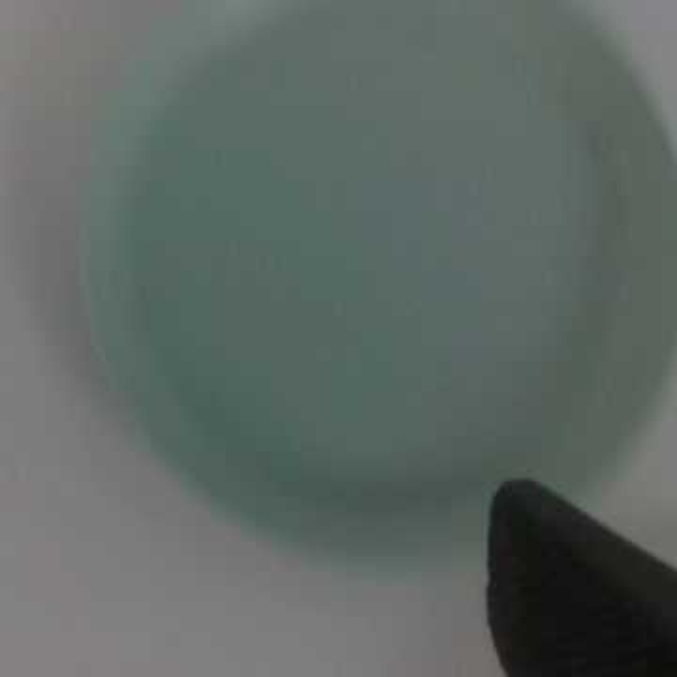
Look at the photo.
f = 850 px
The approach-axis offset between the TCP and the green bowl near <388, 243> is 17.2 cm.
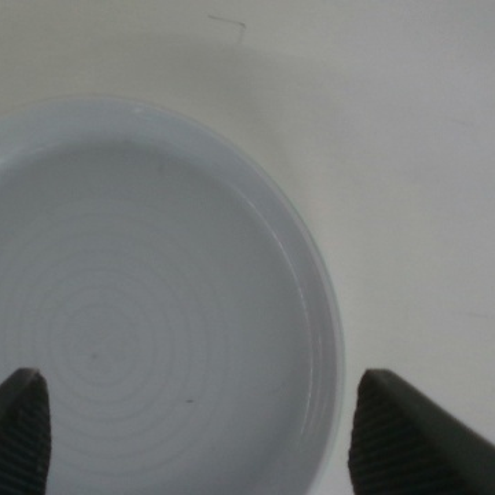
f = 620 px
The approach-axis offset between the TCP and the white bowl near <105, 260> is 12.2 cm.
